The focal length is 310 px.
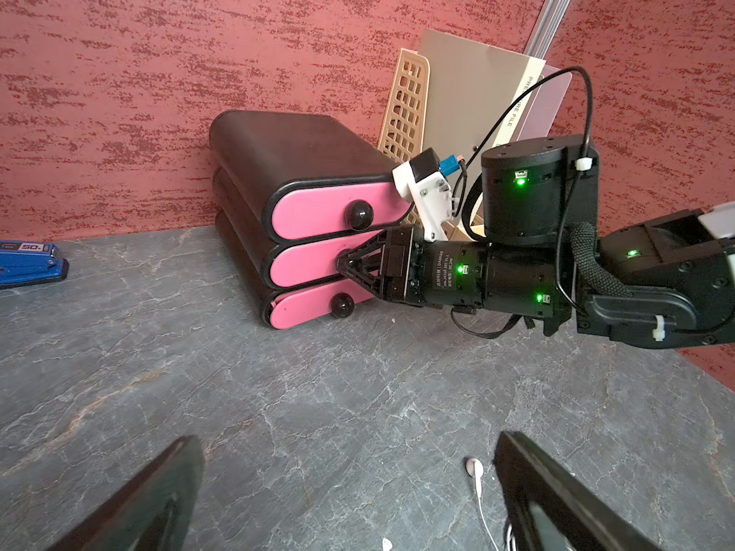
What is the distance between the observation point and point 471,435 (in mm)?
344

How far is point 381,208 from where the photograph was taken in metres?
0.352

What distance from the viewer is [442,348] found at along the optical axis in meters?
0.429

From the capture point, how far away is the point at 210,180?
49.3 centimetres

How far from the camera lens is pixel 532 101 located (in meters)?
0.418

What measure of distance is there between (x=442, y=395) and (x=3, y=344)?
0.462 meters

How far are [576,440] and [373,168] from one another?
1.229 ft

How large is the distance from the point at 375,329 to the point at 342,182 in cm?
19.9

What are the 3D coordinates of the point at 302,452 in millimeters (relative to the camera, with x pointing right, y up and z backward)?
(-61, -154, -287)

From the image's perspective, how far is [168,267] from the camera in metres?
0.414

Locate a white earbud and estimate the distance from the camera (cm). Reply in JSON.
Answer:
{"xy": [475, 466], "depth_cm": 31.2}

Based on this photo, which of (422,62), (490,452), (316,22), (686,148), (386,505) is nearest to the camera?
(386,505)

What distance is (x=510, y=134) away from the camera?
1.394ft

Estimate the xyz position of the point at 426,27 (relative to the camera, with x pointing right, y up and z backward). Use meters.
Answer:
(0.100, 0.405, -0.543)

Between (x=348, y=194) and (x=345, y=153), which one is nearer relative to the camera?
(x=348, y=194)

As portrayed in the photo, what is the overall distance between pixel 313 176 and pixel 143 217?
353mm

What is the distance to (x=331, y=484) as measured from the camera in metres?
0.274

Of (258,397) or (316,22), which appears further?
(316,22)
